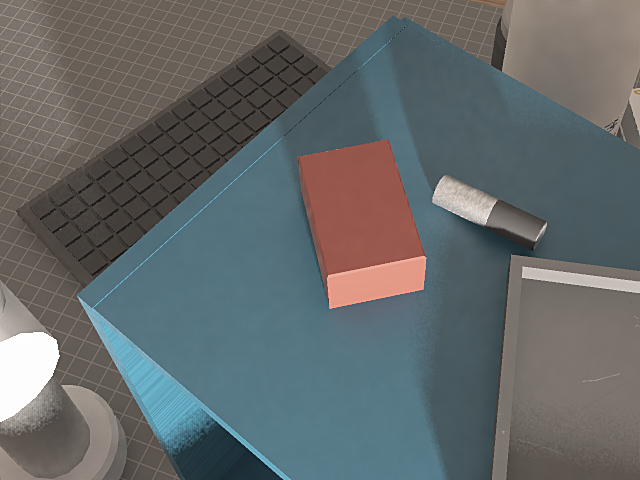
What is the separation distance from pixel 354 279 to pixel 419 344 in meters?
0.039

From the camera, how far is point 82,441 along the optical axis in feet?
2.049

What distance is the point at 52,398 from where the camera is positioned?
0.565 metres

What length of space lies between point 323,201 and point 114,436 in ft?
1.084

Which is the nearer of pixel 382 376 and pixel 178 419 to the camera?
pixel 382 376

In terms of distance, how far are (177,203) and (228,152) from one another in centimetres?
6.6

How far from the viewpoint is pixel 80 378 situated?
2.311 feet

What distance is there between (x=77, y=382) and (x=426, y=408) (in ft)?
1.343

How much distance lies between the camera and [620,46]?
21.55 inches

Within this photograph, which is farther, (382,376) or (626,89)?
(626,89)

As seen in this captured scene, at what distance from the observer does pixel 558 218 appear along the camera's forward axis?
41.1 centimetres

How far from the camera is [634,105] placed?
0.776m

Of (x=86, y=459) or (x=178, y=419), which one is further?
(x=86, y=459)

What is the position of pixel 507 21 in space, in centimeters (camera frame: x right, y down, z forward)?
(14.6, -17.0, 71.0)

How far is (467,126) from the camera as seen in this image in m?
0.442

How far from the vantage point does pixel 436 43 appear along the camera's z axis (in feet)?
1.551

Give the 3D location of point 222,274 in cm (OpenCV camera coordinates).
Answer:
(-4.3, 1.5, 40.4)
